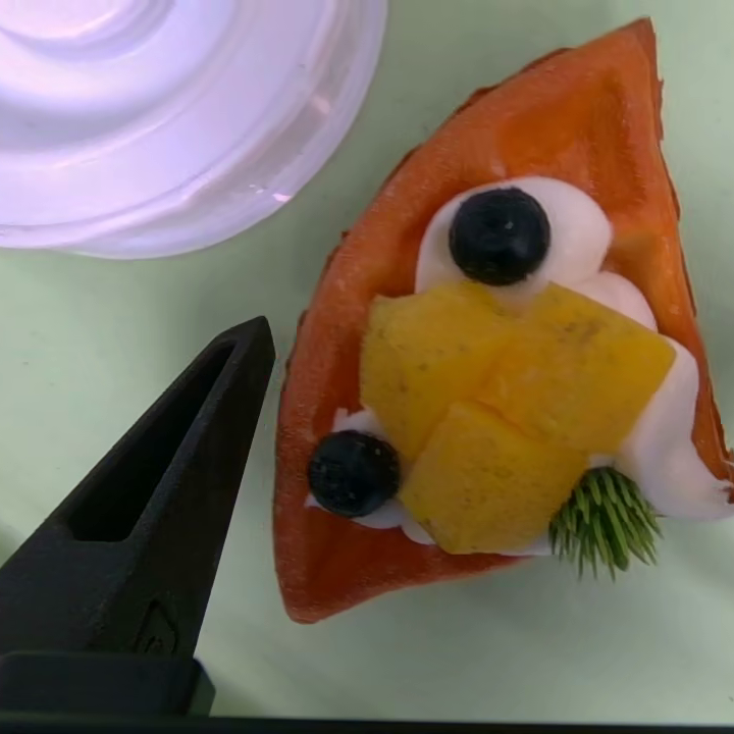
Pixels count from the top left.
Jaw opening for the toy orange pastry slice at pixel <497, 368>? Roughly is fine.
Maybe 0.06 m.

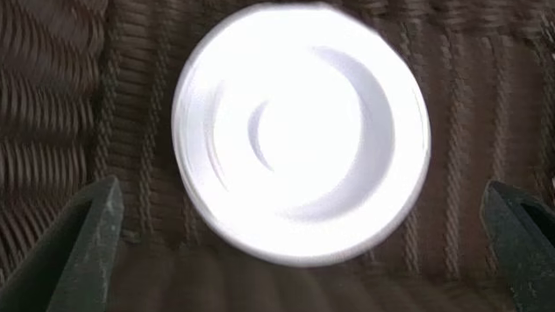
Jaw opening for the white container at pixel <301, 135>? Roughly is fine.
Maybe 0.12 m.

